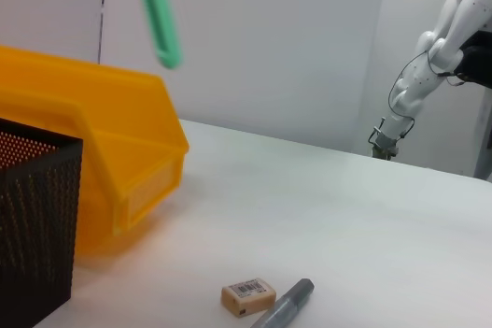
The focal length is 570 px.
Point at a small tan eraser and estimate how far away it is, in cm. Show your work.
Location: (248, 297)
Edge pixels: (223, 304), (274, 290)
Span in the image = √((274 − 223)² + (304 − 290)²) = 53 px
Physical span ≈ 3.6 cm
Distance = focal length × physical span / span in the image = 570 × 3.6 / 53 = 38.7 cm
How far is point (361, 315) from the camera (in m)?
0.405
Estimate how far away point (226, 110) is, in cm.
86.1
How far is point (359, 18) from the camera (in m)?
0.803
